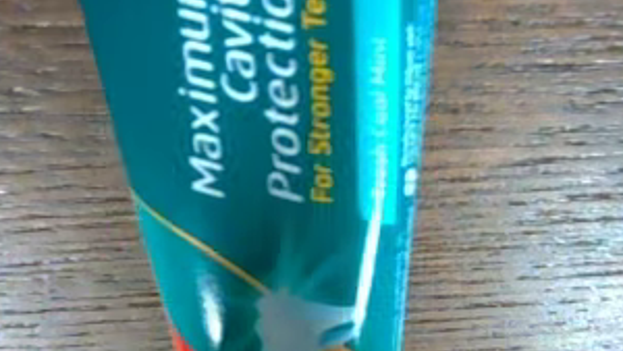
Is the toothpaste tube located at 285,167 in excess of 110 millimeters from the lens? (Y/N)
N
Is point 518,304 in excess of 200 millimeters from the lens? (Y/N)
N
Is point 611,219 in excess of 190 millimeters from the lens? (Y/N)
N
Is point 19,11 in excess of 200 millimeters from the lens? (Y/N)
N
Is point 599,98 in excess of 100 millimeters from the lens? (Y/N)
N
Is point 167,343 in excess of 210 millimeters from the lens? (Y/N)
N
